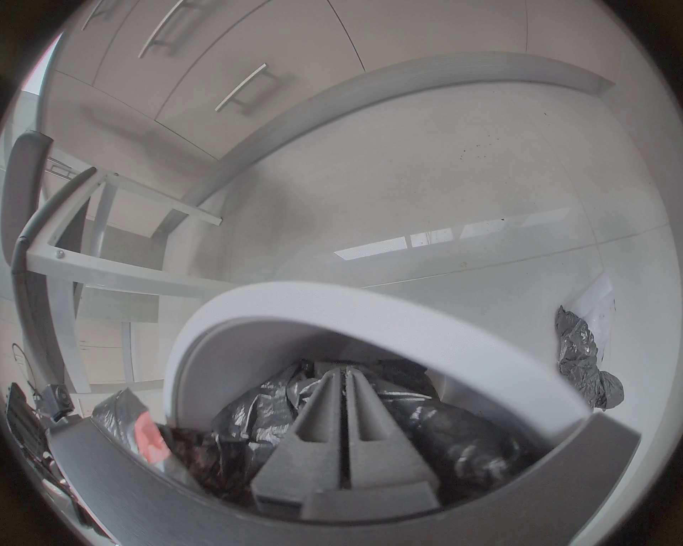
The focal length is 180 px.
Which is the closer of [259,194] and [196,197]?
[259,194]

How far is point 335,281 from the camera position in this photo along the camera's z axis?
319mm

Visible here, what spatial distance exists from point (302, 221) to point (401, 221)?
20.3 cm

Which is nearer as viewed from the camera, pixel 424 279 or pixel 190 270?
pixel 424 279

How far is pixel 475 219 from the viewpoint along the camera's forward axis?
237 mm

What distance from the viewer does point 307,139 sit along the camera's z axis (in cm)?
43.6

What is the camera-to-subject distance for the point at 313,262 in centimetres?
34.7

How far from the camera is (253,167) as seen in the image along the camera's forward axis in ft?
1.732

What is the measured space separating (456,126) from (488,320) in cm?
36.3

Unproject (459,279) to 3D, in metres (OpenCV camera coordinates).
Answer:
(0.170, 0.009, 0.237)

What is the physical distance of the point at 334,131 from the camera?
1.306 ft

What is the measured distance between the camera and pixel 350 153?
1.182 feet

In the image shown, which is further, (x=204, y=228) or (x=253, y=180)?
(x=204, y=228)

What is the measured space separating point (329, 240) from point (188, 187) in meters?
0.596

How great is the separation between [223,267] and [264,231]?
193 millimetres

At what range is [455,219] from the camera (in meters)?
0.250

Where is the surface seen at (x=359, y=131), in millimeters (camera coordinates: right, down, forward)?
(44, -329, 363)

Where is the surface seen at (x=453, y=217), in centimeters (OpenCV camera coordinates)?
(17.4, -8.7, 25.2)

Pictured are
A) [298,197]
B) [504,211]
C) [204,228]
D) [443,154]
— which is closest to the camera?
[504,211]

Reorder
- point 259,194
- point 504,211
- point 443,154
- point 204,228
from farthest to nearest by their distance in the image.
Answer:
point 204,228
point 259,194
point 443,154
point 504,211

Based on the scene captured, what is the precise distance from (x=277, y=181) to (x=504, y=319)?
0.560 meters

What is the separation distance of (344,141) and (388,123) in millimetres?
110

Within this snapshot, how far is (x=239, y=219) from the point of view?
19.42 inches
